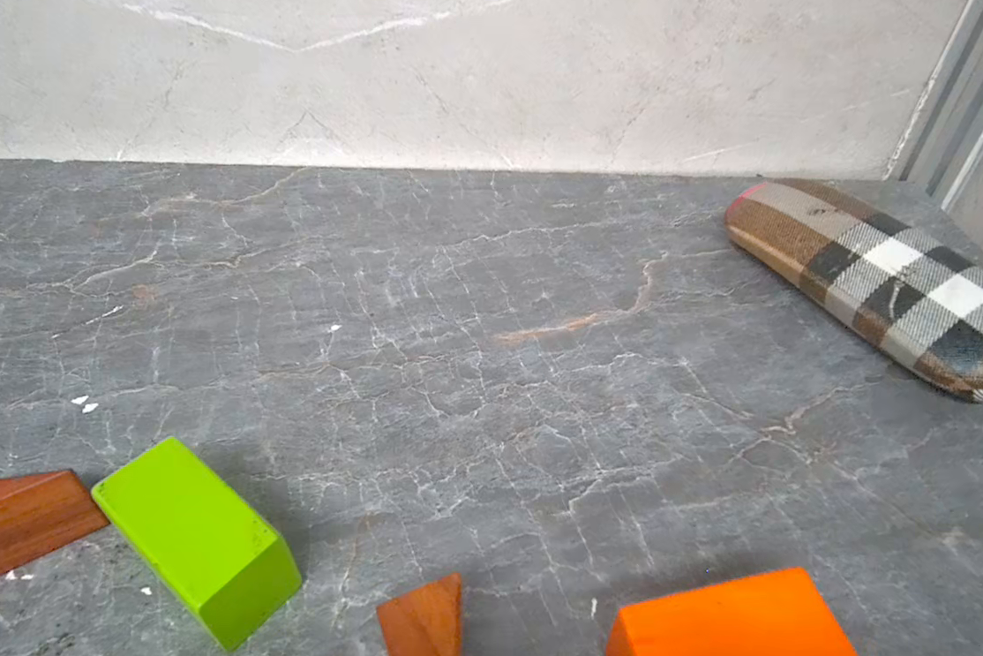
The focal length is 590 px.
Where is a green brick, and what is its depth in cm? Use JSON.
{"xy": [202, 538], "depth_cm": 17.8}
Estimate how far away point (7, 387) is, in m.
0.259
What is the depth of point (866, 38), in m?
0.382
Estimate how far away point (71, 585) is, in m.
0.198
